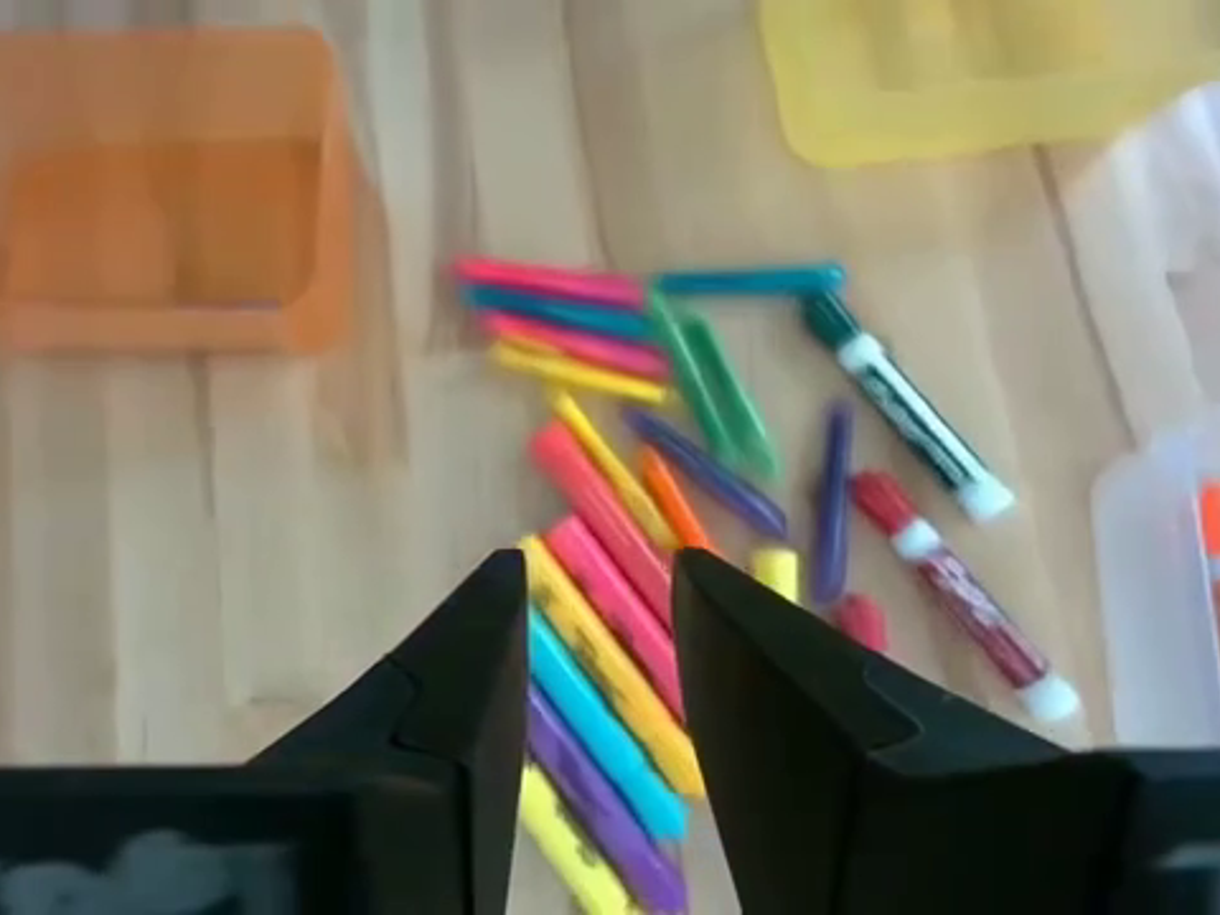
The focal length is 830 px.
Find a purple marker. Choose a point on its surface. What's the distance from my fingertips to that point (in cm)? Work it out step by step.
Where the fingertips would meet: pixel (614, 592), depth ≈ 10.9 cm
Purple marker: pixel (725, 484), depth ≈ 35.2 cm
Ahead = object depth - fingertip depth = 35.2 - 10.9 = 24.3 cm
Right of the fingertips ≈ 7.1 cm
Down from the fingertips ≈ -0.5 cm
Straight-line distance = √(ahead² + right² + down²) = √(24.3² + 7.1² + (-0.5)²) = 25.3 cm
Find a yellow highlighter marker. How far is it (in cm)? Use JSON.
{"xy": [583, 867], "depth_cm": 31.1}
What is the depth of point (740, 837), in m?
0.086
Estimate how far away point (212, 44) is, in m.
0.353
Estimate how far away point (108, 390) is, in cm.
37.1
